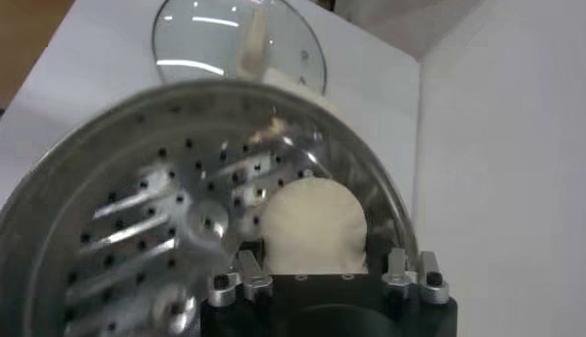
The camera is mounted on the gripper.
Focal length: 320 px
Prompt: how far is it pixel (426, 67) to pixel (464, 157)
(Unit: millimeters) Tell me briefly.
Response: Straight-line distance, pixel (426, 67) to pixel (464, 157): 265 millimeters.

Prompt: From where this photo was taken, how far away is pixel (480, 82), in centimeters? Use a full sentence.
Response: The distance between the lens and pixel (480, 82) is 53.0 centimeters.

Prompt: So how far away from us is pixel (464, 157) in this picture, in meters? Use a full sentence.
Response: The camera sees pixel (464, 157) at a depth of 0.511 meters.

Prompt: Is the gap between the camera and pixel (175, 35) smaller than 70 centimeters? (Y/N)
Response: Y.

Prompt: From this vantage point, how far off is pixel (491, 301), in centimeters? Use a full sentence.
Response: Pixel (491, 301) is at a depth of 39.3 centimeters.

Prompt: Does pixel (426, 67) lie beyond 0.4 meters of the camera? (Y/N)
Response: Y.

